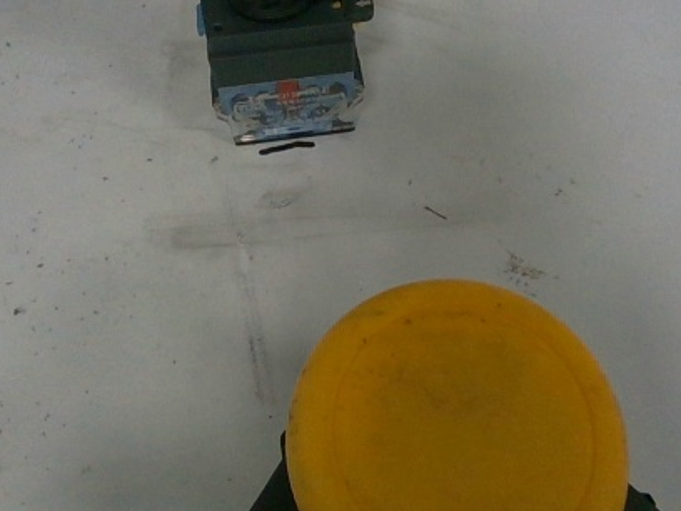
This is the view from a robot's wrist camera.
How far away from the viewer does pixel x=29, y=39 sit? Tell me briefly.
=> Looks like 19.3 cm.
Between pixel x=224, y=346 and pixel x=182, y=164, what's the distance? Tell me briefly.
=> Around 5.1 cm.
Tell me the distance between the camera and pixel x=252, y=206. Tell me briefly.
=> 17.1 cm or so.
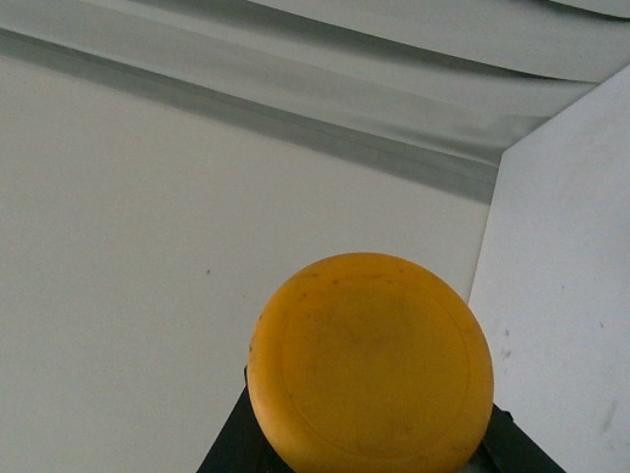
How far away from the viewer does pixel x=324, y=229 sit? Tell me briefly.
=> Looks like 80.2 cm.
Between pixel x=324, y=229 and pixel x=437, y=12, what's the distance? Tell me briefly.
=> Around 38.6 cm.
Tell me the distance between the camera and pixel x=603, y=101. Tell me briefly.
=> 57.6 cm or so.
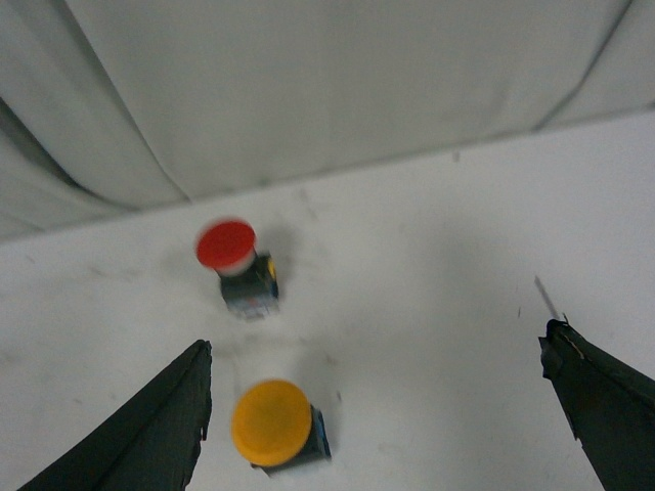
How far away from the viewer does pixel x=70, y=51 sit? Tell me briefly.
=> Looks like 23.1 cm.
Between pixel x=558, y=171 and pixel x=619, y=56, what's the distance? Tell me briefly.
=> Around 9.3 cm.
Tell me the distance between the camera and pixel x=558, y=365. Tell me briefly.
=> 9.5 cm or so.
